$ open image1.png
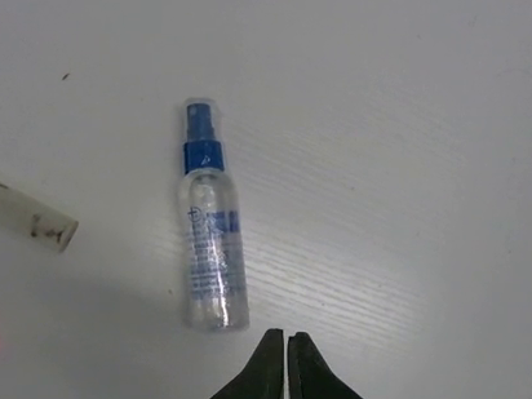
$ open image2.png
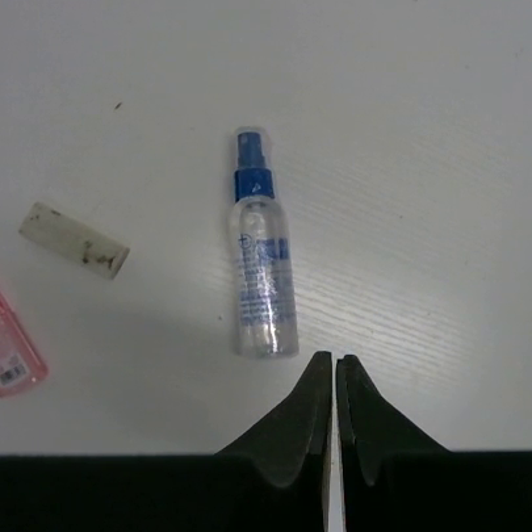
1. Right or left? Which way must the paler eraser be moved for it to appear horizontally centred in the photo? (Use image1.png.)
right
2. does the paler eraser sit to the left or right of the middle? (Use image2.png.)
left
